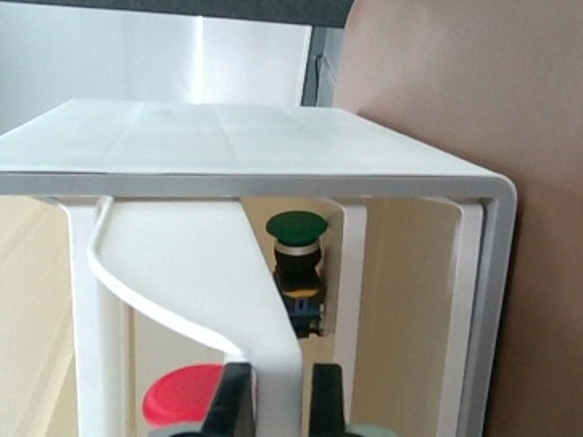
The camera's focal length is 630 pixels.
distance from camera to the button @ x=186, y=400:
9.2 inches
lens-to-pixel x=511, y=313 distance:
13.4 inches
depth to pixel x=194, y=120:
19.5 inches
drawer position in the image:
x=223, y=324
